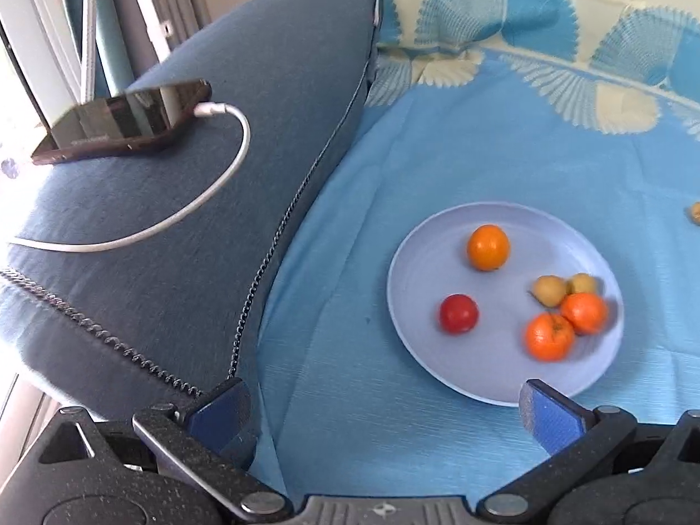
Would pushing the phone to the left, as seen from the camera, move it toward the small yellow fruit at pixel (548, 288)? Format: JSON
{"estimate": "no"}
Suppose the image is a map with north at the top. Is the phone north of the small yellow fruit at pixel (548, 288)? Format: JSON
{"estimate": "yes"}
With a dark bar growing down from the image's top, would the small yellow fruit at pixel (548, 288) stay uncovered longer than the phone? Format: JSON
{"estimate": "yes"}
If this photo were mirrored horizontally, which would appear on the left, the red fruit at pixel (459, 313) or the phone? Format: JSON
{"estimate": "the red fruit"}
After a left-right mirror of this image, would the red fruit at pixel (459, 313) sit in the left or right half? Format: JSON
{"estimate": "left"}
